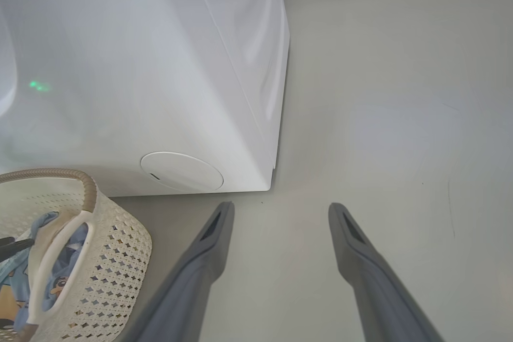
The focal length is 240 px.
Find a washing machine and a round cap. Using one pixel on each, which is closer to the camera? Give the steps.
Washing machine: pixel (133, 92), depth ≈ 19.8 cm
Round cap: pixel (181, 171), depth ≈ 30.9 cm
Comparison: 19.8 < 30.9
Closer: washing machine
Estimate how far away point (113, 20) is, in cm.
14.7
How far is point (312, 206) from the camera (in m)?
0.334
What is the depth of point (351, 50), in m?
0.492
